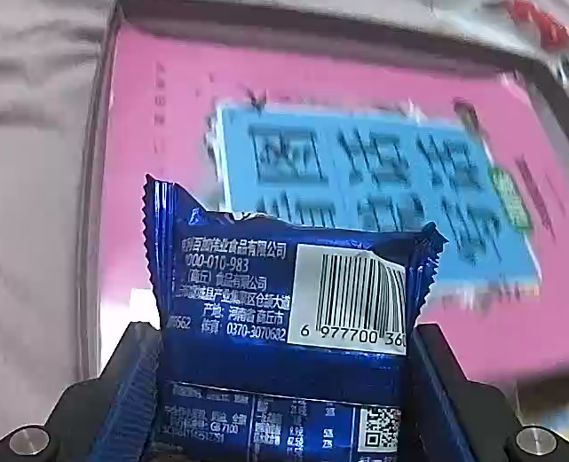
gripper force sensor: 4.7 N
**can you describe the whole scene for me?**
a gripper is holding a shiny blue wrapper with white printed text, a barcode and a qr code. behind it is a shallow dark-rimmed box with something pink inside that has a light blue panel with big dark characters. the box sits on a pale, wrinkled cloth, and there's something red blurred in the top right corner.

**Which one is farther, camera-wise: the blue snack packet @ column 291, row 322 or the shallow dark box @ column 100, row 153?**
shallow dark box

**From this vantage point, how far off is the spot at pixel column 59, row 278 (cm)?**
20.8

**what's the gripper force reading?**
the gripper force sensor reads 4.7 N.

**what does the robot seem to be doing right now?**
it looks like it's holding a packaged snack over a shallow box, either picking it up or putting it down.

**Could you estimate how far the spot at pixel column 408, row 405 is from the camera (cm)?**
10.5

**What depth would a depth sensor at the camera report for the spot at pixel column 530, row 404 (cm)?**
22.7

